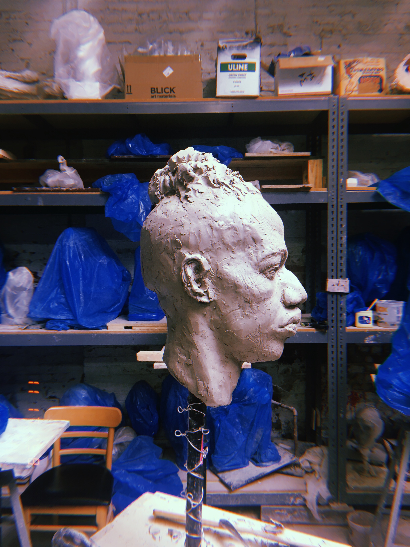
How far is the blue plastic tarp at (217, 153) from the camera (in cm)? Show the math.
Edges: (191, 146), (243, 157)
Actual size ≈ 33.1 cm
Apparent size = √((243 − 191)² + (157 − 146)²) = 53 px
Focal length ≈ 460 px
Distance = focal length × actual size ÷ apparent size = 460 × 33.1 ÷ 53 = 287.3 cm
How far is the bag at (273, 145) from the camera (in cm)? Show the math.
Edges: (245, 146), (294, 147)
Actual size ≈ 31.1 cm
Apparent size = √((294 − 245)² + (147 − 146)²) = 49 px
Distance = focal length × actual size ÷ apparent size = 460 × 31.1 ÷ 49 = 292.0 cm
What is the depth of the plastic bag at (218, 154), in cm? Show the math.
Edges: (191, 146), (243, 157)
Actual size ≈ 32.9 cm
Apparent size = √((243 − 191)² + (157 − 146)²) = 53 px
Distance = focal length × actual size ÷ apparent size = 460 × 32.9 ÷ 53 = 285.5 cm
